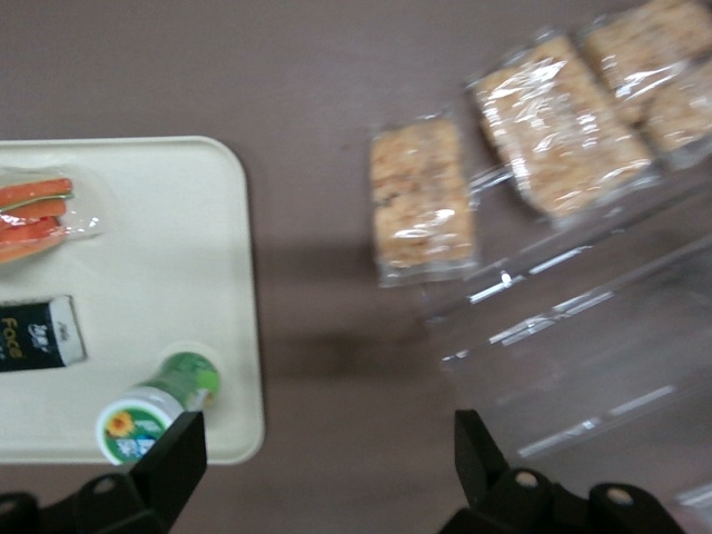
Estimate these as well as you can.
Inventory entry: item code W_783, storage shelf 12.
what is distance of the spot at pixel (x=378, y=48) to the camera Answer: 30.2 cm
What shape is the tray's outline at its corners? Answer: Rounded
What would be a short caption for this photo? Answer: Tray and wrapped snacks on a table
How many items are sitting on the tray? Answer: Three
what is distance of the point at (x=157, y=406) to the camera Answer: 27.6 cm
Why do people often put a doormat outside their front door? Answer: So that people can wipe dirt off their shoes before coming inside.
How much distance separates the camera from the spot at pixel (x=166, y=284)? Answer: 34.1 cm
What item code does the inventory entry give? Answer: W_783
